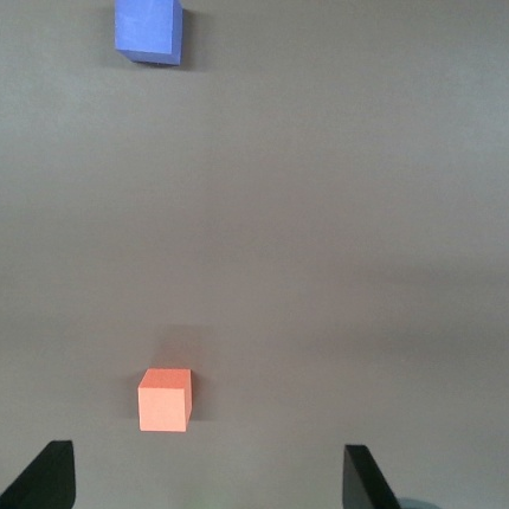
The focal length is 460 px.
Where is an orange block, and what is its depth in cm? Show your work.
Pixel: (165, 395)
Opposite edges: (165, 369), (165, 431)
Apparent size = 431 - 369 = 62 px
True size ≈ 8.1 cm
Depth = focal length × true size / apparent size = 460 × 8.1 / 62 = 60.1 cm
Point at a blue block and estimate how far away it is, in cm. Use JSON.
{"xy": [147, 24], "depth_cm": 46.9}
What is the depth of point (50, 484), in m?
0.13
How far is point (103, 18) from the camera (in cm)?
51.9
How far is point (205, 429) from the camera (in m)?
0.67
